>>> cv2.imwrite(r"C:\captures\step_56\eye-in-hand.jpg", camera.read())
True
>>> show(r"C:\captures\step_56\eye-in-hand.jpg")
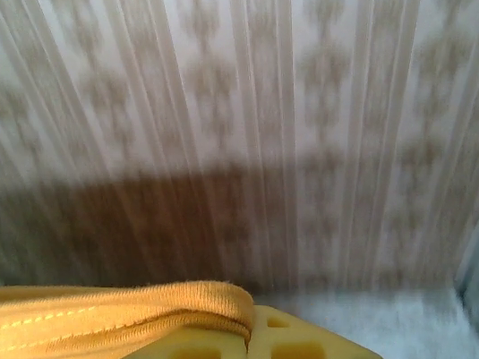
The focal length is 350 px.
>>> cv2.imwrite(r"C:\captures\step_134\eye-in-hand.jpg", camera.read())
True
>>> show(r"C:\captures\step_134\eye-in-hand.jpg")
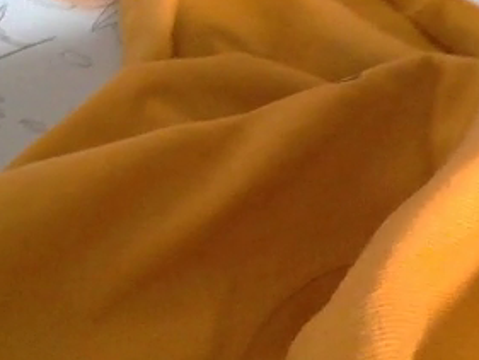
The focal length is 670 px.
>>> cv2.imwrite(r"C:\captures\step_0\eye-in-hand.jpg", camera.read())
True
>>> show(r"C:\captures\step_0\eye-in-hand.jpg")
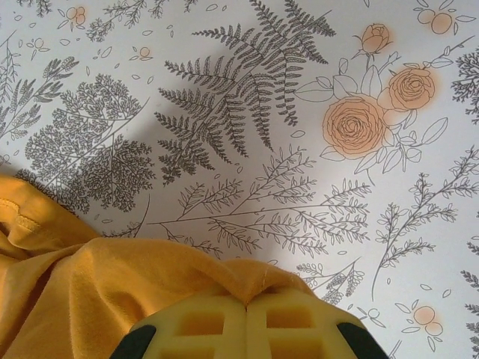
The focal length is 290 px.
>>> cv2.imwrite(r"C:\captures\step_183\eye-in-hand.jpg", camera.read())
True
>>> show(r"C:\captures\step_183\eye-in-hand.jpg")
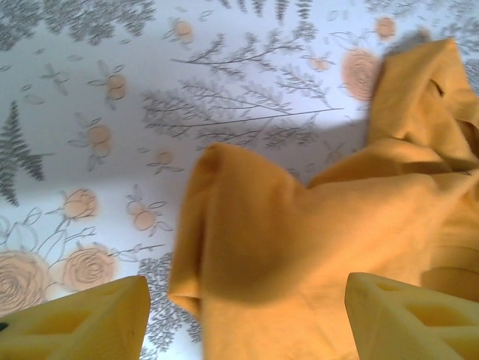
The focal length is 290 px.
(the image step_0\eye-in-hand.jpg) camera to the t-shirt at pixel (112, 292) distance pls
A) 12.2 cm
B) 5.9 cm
A)
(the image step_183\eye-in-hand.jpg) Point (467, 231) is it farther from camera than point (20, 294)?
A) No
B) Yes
B)
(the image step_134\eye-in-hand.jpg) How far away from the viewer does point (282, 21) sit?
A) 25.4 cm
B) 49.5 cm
A)
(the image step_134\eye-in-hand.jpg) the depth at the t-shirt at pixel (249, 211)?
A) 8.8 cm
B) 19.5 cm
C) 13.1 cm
B)
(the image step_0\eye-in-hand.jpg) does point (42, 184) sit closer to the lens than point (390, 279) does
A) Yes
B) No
B)
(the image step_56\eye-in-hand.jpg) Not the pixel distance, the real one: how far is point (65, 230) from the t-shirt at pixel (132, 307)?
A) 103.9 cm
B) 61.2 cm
B)
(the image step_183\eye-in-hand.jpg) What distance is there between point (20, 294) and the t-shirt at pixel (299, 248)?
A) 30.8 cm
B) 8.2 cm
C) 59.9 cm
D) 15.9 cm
D)
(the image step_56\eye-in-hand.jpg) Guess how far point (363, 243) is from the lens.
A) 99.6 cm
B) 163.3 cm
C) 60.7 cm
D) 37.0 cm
C)
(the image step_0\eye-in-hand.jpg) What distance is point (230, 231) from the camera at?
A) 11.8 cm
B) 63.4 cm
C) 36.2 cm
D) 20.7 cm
D)
